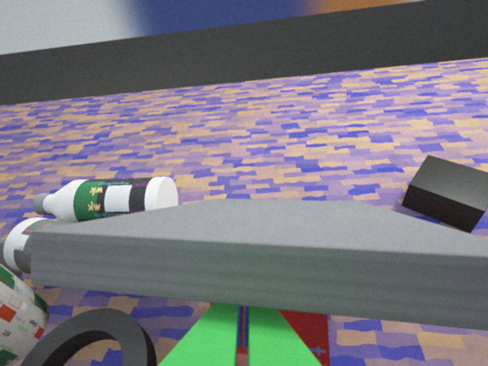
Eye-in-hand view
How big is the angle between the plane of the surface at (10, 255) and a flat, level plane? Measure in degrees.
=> 56
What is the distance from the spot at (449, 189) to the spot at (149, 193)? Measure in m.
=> 0.333
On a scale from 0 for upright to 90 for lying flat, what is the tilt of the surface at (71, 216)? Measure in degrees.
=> 15
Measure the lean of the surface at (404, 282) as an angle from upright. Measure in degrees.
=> 43
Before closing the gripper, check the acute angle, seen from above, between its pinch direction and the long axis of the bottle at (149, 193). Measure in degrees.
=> 4
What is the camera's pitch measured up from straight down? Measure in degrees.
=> 48
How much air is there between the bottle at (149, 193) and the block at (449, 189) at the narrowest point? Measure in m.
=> 0.285
